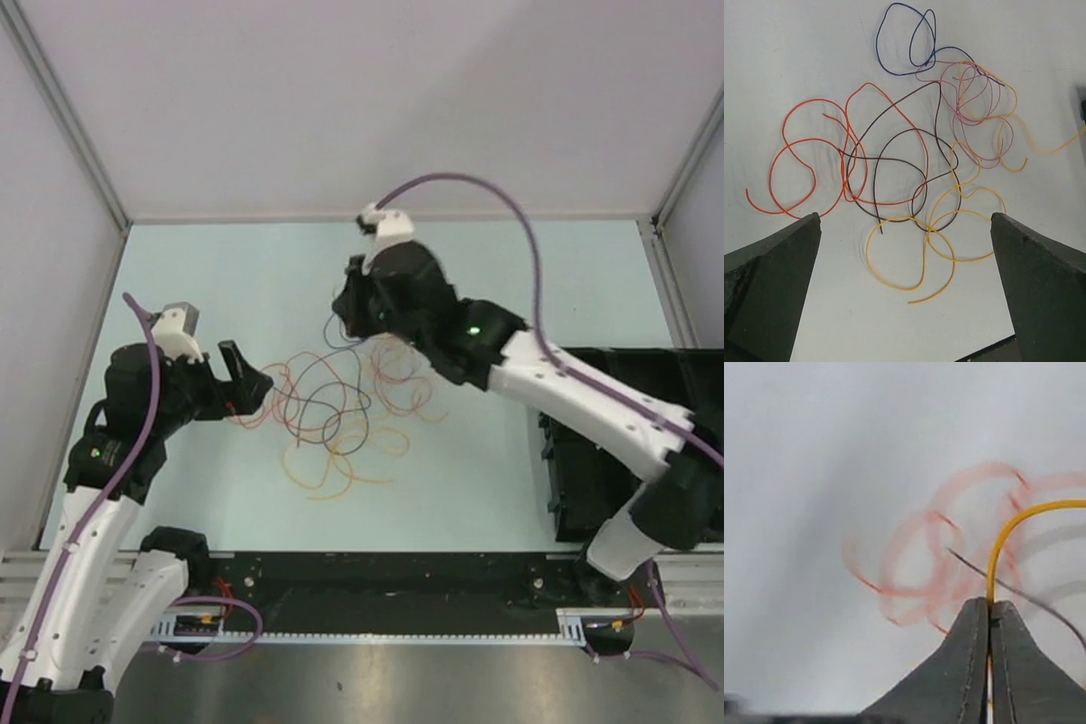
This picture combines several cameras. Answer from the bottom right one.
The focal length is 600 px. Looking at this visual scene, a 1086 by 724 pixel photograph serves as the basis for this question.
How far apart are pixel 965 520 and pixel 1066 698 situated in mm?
372

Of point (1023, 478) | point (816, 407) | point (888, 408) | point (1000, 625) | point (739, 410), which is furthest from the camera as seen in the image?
point (739, 410)

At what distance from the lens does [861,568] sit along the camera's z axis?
1.597 ft

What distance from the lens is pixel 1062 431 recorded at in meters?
0.429

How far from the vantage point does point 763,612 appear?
20.59 inches

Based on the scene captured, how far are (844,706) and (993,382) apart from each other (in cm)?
27.5

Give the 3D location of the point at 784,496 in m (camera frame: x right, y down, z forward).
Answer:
(-0.102, -0.040, 0.539)

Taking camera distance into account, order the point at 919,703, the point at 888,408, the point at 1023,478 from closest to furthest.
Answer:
the point at 919,703
the point at 1023,478
the point at 888,408

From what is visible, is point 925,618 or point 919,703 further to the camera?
point 925,618

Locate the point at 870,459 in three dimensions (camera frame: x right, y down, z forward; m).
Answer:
(-0.027, -0.069, 0.505)

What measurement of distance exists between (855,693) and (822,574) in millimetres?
101

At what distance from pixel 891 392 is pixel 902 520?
11.4 centimetres

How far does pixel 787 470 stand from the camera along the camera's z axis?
0.544 metres

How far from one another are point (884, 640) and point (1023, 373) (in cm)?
23.1

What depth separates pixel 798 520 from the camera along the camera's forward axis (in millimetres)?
526

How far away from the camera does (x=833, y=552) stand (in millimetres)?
502

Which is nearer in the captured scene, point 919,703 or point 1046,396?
point 919,703

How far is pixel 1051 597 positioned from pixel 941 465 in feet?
0.453

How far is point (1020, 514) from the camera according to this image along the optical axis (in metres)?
0.430

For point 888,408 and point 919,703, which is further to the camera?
point 888,408

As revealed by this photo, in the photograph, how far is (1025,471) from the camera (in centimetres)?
43.7

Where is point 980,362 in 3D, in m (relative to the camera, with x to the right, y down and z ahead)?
(0.061, -0.143, 0.474)

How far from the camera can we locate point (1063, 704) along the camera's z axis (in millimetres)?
80
